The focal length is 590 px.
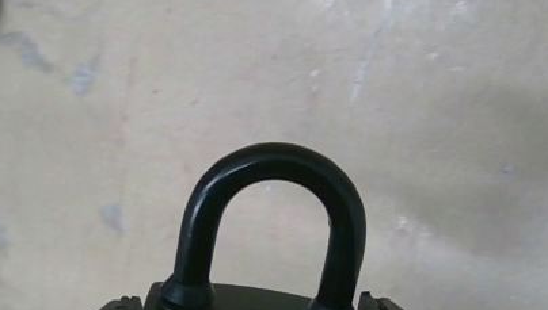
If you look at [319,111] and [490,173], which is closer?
[490,173]

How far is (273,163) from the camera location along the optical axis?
0.12 metres

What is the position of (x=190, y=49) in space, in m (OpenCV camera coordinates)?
(-0.034, -0.043, 0.242)

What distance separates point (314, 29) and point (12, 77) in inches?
6.94

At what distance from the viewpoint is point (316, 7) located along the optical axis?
210 mm

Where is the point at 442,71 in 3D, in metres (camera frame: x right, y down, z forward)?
(0.054, -0.027, 0.193)

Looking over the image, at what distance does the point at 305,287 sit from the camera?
0.24 m

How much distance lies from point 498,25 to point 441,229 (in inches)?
2.78

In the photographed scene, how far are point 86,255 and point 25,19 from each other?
0.12m

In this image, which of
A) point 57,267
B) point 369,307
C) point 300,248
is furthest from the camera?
point 57,267

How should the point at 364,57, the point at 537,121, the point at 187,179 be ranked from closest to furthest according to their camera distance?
the point at 537,121 → the point at 364,57 → the point at 187,179

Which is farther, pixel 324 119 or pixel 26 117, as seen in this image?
pixel 26 117

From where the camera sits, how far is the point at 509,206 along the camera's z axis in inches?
7.59

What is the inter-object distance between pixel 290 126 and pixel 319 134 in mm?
12

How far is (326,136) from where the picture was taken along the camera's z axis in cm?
22.0

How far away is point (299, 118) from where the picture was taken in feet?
0.74

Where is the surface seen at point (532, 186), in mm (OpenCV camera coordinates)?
(82, 10, 188)

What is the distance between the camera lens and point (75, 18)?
27.0cm

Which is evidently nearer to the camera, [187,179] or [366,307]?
[366,307]

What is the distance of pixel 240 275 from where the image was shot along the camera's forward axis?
0.26 metres

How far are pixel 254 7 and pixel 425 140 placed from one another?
79mm

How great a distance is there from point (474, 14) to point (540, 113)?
36mm

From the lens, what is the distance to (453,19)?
18.8 centimetres
